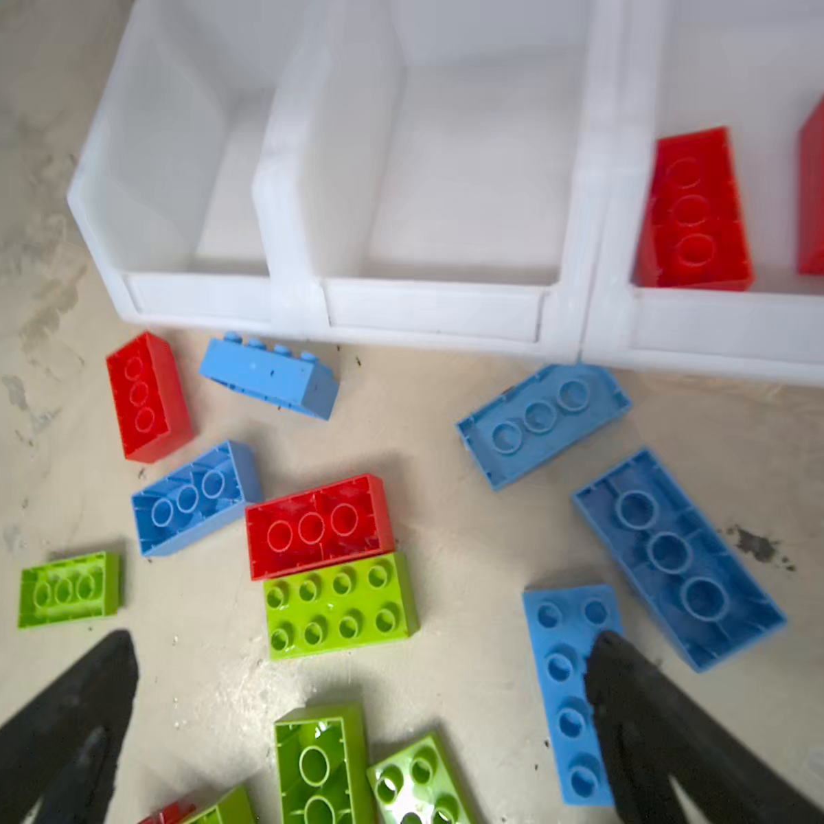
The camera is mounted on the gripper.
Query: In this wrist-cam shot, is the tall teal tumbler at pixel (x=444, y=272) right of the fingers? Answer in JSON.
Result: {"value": null}
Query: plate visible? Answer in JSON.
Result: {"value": false}
Query: Any blue lego in view? Answer in JSON.
Result: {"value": true}
